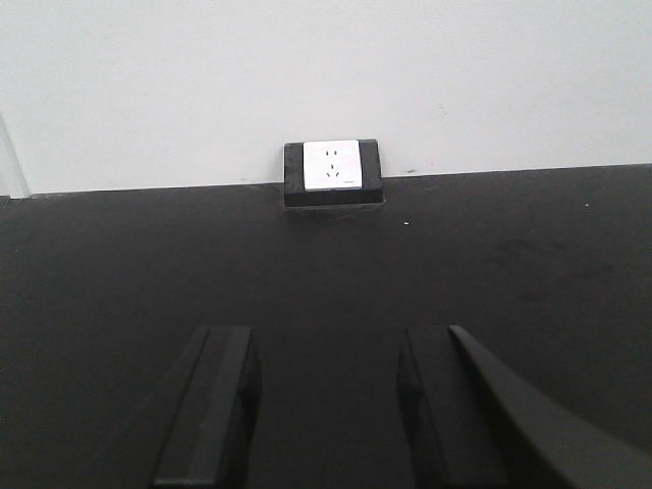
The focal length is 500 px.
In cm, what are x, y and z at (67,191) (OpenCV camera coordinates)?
(-42.2, -6.2, 83.0)

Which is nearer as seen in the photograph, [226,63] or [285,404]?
[285,404]

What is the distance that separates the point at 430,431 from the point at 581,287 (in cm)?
54.2

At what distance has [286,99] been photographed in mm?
761

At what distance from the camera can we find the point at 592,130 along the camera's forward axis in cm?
79.4

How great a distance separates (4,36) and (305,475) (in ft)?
2.322

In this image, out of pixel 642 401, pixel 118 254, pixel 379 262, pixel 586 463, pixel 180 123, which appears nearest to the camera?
pixel 586 463

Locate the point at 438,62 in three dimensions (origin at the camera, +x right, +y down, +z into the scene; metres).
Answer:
(0.164, -0.243, 0.739)

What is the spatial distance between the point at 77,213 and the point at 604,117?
81.8 cm

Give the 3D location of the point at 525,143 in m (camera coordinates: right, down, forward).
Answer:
(0.316, -0.136, 0.804)

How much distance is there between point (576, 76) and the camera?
0.752 metres

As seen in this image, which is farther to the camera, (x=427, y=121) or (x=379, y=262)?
(x=427, y=121)

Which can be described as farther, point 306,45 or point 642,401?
point 306,45

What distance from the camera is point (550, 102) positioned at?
0.771m

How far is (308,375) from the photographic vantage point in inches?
18.30

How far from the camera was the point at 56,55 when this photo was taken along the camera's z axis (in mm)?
722

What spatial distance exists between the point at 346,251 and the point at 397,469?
0.995ft

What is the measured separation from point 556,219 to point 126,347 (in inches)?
21.90

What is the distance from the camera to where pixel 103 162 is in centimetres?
80.7

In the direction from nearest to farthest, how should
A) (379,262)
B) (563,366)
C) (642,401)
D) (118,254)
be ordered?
(642,401) < (563,366) < (379,262) < (118,254)

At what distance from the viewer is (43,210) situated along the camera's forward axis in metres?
0.777

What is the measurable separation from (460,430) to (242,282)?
1.723 ft

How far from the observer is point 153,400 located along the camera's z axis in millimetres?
90
